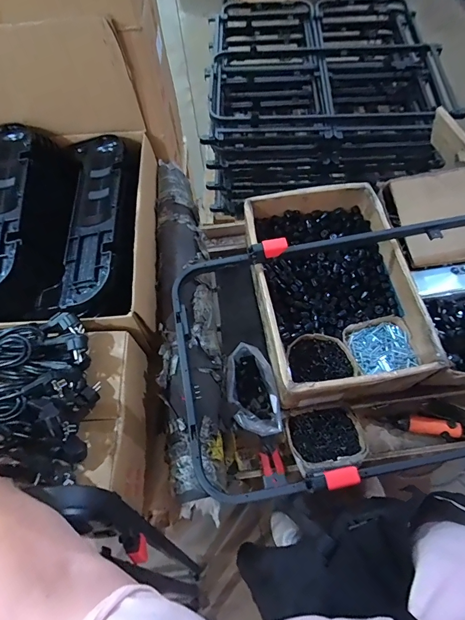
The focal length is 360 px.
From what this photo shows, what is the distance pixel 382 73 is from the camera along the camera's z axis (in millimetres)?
1981

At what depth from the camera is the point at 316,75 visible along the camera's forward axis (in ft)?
5.936

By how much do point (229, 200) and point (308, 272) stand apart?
1008 mm

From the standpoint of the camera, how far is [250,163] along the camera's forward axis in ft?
5.722

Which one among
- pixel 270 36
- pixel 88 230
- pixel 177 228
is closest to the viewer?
pixel 88 230

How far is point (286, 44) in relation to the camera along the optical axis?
2.275 meters

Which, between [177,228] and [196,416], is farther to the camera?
[177,228]

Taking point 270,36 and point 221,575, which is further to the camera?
point 270,36

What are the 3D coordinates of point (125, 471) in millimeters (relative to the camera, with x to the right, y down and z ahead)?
(-192, 290, 647)

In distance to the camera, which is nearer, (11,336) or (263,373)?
(11,336)

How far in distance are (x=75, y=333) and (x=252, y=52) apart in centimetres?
180.0

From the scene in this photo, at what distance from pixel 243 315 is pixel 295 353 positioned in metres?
0.236

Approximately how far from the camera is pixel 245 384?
900 mm

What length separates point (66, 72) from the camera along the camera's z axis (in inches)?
31.95

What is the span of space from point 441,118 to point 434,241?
1.772 ft

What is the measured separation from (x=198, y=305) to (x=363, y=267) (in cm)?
44.5

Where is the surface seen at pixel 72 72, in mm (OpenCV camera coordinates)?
(-359, -532, 811)

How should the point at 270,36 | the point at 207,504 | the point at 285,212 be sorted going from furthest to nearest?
the point at 270,36, the point at 285,212, the point at 207,504

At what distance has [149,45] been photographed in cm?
81.5

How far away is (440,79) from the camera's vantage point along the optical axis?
1.729m

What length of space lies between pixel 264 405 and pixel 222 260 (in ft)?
1.204

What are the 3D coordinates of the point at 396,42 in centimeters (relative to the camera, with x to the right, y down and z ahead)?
(100.9, -165.0, 222.5)

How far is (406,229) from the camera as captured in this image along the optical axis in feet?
2.838
